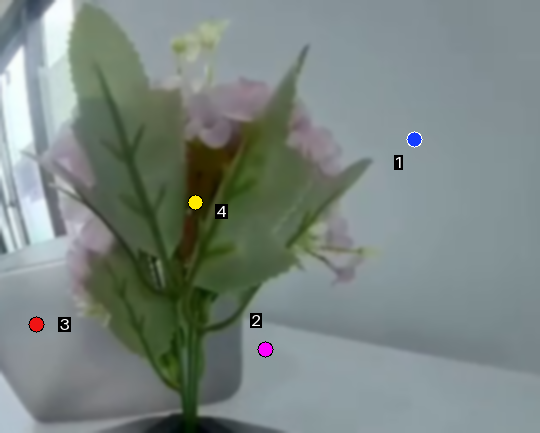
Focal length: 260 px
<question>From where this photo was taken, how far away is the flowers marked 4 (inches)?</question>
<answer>3.8 inches</answer>
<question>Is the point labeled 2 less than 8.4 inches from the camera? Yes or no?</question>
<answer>no</answer>
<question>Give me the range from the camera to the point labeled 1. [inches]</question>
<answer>20.3 inches</answer>
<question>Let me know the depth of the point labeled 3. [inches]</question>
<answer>7.2 inches</answer>
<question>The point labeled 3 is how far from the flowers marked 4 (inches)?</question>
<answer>10.1 inches</answer>
